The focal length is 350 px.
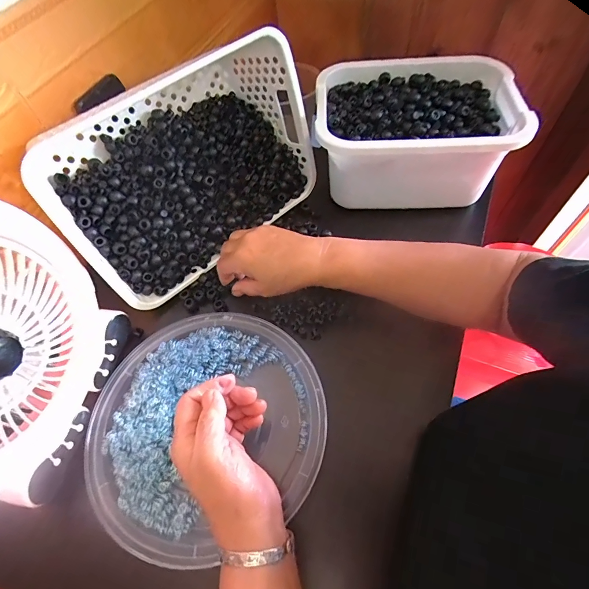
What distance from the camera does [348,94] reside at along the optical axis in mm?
487

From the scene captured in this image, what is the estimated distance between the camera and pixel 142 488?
1.074 ft

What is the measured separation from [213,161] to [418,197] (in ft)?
0.912

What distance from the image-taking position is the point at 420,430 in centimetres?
42.7

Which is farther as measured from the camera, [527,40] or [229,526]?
[527,40]

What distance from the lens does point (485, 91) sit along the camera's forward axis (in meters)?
0.475

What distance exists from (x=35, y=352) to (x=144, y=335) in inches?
4.87

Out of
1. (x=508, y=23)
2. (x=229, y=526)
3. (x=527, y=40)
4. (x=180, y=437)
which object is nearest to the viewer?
(x=229, y=526)

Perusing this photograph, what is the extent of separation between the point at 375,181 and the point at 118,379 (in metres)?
0.386

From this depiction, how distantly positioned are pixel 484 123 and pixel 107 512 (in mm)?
598

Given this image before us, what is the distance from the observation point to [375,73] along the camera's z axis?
0.498 metres

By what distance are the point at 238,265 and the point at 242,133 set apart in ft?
0.669

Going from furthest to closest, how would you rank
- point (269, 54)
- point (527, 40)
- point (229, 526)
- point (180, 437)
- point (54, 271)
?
point (527, 40), point (269, 54), point (54, 271), point (180, 437), point (229, 526)

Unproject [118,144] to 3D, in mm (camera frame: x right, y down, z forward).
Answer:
(-211, -180, 423)

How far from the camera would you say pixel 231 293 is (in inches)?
17.33

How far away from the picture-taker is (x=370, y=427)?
437 millimetres

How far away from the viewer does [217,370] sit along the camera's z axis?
0.391 metres

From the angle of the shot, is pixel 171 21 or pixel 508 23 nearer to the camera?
pixel 508 23

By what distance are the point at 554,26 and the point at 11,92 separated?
729 millimetres

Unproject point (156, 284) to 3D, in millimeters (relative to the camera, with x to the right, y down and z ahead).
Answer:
(-169, -12, 432)

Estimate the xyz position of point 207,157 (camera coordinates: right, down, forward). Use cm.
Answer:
(-11.3, -17.8, 45.8)

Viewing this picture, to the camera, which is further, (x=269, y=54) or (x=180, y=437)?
(x=269, y=54)

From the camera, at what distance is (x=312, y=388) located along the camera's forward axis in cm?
36.9
